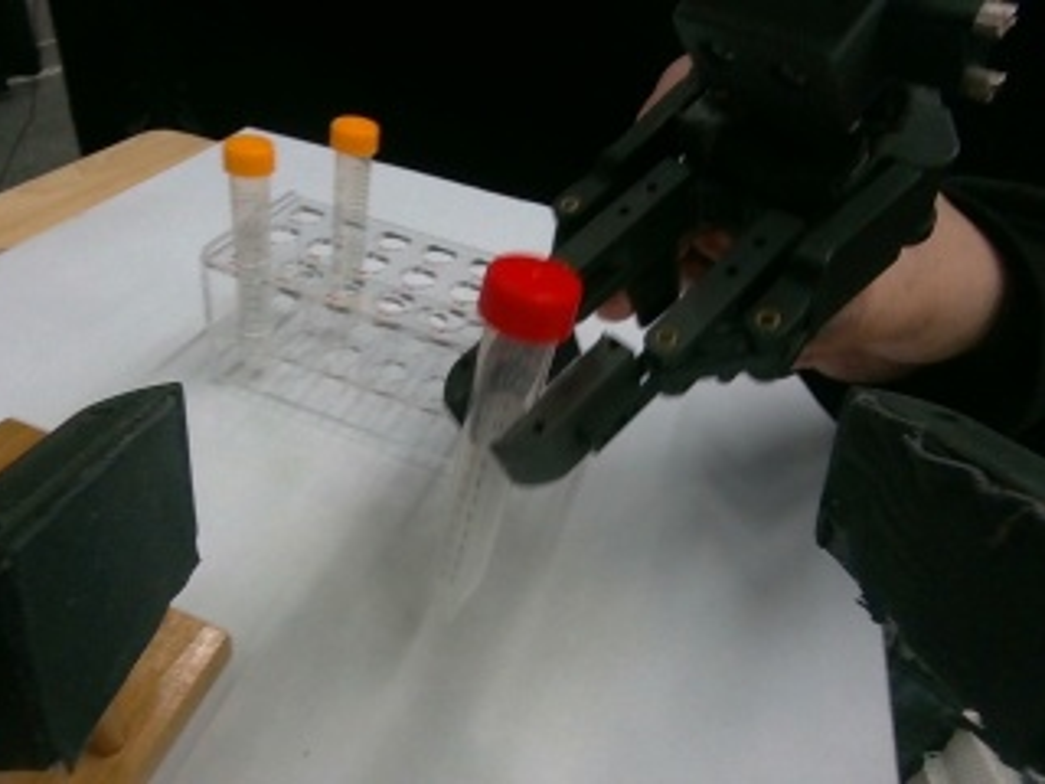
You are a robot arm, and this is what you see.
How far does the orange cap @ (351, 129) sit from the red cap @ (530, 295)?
Around 21 cm.
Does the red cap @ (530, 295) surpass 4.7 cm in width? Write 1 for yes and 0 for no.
0
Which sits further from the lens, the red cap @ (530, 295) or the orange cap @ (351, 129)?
The orange cap.
